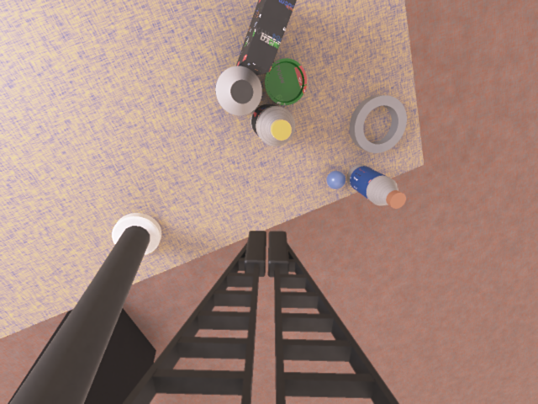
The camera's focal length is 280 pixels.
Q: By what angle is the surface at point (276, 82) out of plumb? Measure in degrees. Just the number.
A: 90
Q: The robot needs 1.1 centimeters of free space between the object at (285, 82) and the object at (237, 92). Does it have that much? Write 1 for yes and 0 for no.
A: 1
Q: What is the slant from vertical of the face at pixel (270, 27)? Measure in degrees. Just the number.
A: 90
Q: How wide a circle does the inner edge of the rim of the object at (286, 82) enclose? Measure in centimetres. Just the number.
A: 7.0
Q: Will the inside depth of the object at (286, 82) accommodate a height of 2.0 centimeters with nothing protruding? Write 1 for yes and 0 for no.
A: 0
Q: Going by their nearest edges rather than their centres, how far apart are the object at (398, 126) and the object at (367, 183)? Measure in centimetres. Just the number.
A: 3.1
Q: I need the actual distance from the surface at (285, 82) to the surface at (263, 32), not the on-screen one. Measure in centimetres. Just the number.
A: 18.8
